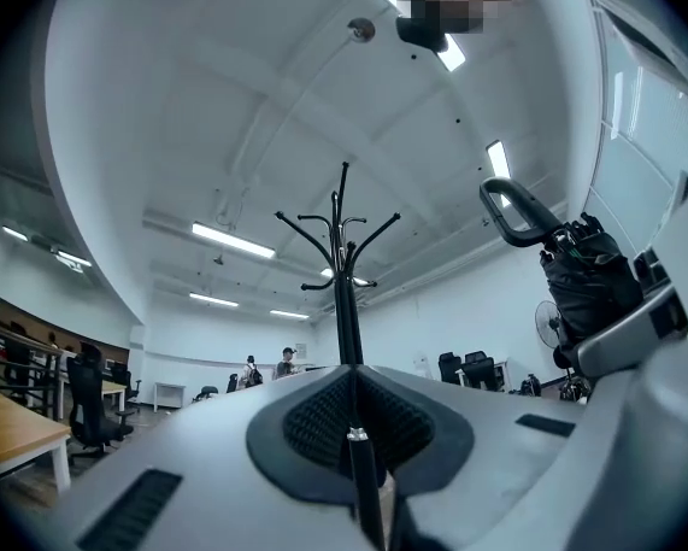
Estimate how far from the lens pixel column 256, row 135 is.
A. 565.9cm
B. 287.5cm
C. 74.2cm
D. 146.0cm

D

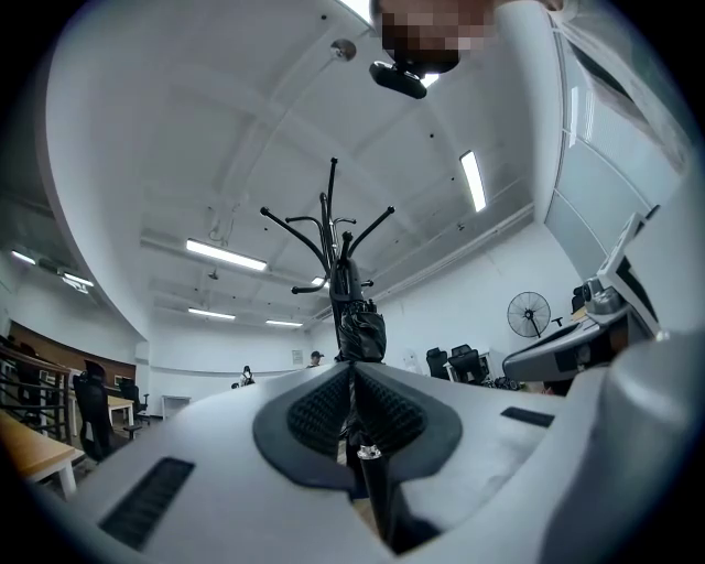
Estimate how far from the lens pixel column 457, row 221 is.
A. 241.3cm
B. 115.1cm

A

